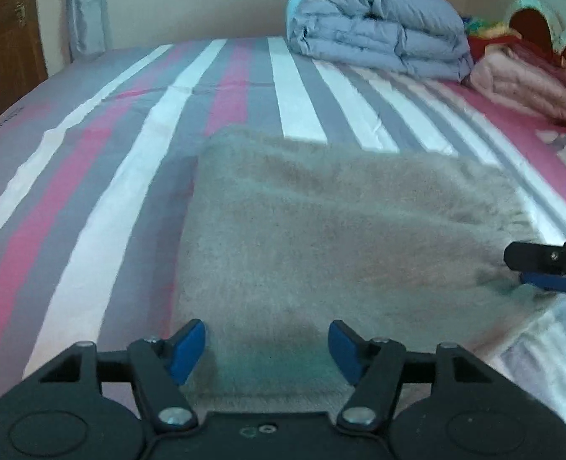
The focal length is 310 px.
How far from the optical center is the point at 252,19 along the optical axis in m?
1.301

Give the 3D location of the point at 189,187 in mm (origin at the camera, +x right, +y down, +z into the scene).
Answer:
(-95, -44, 311)

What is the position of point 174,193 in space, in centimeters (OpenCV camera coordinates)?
(-10.9, -3.8, 30.2)

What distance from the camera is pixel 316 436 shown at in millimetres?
52

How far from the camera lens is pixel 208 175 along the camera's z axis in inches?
9.70

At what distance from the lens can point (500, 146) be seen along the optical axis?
46.0 centimetres

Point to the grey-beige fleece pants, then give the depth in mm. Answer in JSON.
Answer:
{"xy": [339, 236], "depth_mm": 216}

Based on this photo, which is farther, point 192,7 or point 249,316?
point 192,7

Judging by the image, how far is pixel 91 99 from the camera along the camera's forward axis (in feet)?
1.743

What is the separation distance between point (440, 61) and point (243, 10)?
3.390 feet

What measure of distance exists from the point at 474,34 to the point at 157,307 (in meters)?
1.035

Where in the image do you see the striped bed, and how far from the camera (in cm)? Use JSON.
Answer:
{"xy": [107, 144], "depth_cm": 38.4}

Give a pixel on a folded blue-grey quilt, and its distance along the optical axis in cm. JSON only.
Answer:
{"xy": [376, 40], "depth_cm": 69.1}

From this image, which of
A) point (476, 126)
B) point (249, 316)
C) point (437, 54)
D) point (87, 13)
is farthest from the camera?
point (87, 13)

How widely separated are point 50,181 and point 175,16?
139.8 centimetres

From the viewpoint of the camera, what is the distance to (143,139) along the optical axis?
38.9cm

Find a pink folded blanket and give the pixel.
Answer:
(522, 85)

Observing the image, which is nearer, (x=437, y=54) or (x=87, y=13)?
(x=437, y=54)

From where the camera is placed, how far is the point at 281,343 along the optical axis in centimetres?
15.9

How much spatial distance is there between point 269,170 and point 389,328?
0.156 m

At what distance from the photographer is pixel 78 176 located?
329 millimetres
